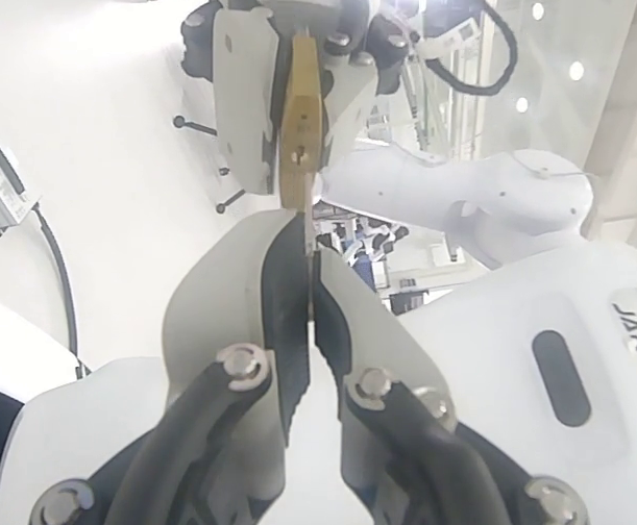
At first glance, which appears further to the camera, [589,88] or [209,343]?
[589,88]

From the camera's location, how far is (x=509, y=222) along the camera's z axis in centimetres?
51.0

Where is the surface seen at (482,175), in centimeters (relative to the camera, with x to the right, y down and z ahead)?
(17.5, -9.3, 53.0)

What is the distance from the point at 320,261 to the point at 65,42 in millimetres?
1851

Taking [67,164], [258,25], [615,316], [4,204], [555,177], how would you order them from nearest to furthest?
[258,25]
[615,316]
[555,177]
[4,204]
[67,164]

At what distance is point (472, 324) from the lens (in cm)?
39.1

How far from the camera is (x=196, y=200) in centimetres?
256.9

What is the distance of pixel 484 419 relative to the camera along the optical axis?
34.5 cm

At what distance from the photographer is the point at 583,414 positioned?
320mm

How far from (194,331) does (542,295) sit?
1.113 ft

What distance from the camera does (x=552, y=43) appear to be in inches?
212.54

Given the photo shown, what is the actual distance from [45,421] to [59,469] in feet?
0.179

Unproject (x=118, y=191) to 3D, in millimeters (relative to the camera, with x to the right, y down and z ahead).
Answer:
(-727, -259, 1808)

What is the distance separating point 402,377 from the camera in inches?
3.56

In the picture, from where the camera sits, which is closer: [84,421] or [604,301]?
[604,301]

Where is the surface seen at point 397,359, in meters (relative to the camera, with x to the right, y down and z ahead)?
(0.015, 0.018, 0.094)

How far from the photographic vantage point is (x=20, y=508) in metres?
0.391

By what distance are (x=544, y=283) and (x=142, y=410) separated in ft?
1.115

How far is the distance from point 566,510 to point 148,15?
8.804 ft

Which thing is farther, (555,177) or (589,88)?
(589,88)

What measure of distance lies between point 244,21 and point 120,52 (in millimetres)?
2125

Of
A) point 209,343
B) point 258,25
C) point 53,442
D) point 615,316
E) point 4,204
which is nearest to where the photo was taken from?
point 209,343

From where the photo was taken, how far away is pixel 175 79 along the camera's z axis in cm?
253.9
